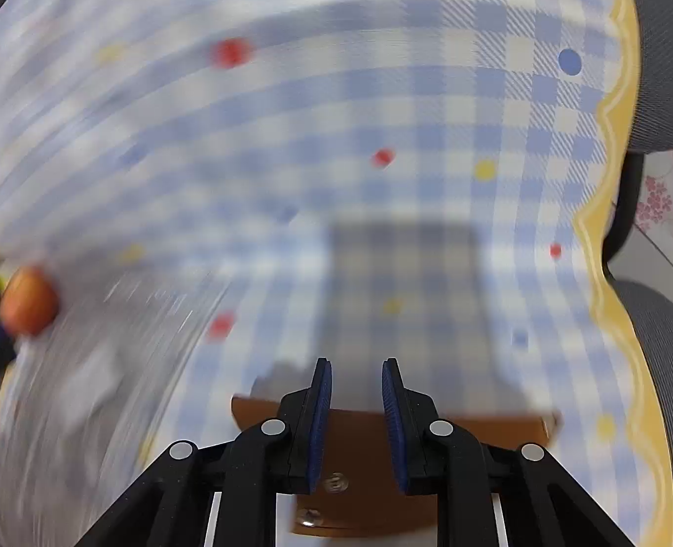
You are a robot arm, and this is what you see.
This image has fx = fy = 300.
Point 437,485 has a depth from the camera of 0.06 metres.
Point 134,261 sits 0.19 metres from the camera.
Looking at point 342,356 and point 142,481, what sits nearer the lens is point 142,481.
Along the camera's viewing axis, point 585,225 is 0.15 metres out.
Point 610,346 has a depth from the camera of 0.12 metres.
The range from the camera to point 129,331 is 0.21 metres.
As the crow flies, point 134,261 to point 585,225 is 0.31 metres.
